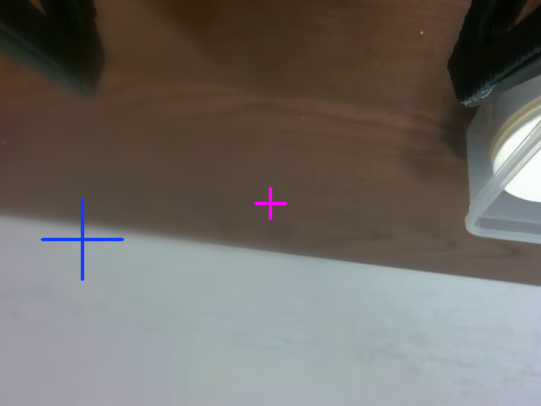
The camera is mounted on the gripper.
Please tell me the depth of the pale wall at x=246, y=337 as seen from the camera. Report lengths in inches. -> 21.5
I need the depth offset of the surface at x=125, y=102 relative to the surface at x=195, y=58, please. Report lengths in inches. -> 2.3
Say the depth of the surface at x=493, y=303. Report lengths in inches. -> 22.2
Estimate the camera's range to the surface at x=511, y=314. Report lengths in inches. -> 21.8
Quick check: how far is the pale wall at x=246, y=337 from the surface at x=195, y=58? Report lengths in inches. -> 15.9
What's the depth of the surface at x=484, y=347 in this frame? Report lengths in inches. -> 20.8
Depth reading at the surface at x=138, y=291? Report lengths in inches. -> 23.1
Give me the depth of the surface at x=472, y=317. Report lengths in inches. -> 21.7
